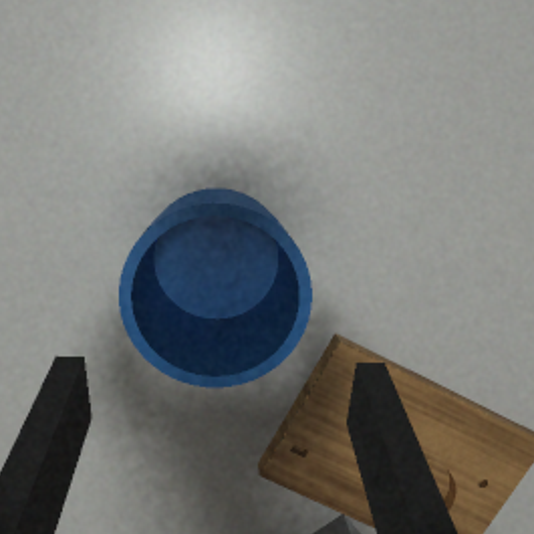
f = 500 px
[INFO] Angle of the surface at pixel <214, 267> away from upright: 90°
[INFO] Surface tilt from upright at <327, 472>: 90°
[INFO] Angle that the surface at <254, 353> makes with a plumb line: 1°
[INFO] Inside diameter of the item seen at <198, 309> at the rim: 6.2 cm
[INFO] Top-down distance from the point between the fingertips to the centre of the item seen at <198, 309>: 1.2 cm
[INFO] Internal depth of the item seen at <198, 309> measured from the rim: 5.6 cm
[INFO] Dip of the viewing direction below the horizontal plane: 73°
